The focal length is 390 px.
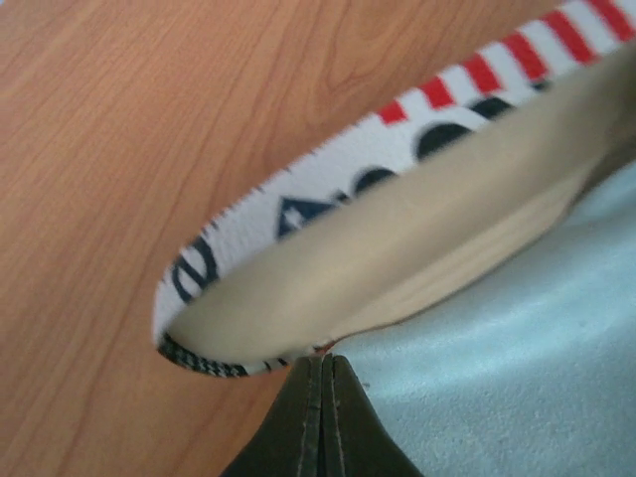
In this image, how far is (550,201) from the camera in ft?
0.351

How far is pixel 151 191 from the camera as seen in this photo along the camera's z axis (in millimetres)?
145

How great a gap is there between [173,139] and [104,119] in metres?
0.036

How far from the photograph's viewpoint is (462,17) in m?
0.164

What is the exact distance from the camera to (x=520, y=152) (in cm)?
9.8

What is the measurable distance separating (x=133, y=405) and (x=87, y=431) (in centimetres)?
1.5

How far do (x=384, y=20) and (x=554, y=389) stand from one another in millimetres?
154

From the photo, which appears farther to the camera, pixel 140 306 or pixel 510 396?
pixel 140 306

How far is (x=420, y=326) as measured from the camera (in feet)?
0.326

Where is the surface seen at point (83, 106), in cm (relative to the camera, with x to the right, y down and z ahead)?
(-10.1, -5.8, 16.8)

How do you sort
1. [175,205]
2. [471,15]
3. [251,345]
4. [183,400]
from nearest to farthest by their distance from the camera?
1. [251,345]
2. [183,400]
3. [175,205]
4. [471,15]

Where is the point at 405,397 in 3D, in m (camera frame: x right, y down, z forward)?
(0.022, 0.038, 0.094)

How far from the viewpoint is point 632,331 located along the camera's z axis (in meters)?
0.099

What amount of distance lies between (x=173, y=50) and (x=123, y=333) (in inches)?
5.03

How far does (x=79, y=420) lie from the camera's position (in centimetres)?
11.4

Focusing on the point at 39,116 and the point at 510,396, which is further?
the point at 39,116

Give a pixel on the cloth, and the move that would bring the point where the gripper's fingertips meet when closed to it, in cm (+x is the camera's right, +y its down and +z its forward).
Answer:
(497,378), offset (4.4, -0.1, 0.1)

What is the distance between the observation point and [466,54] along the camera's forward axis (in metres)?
0.155
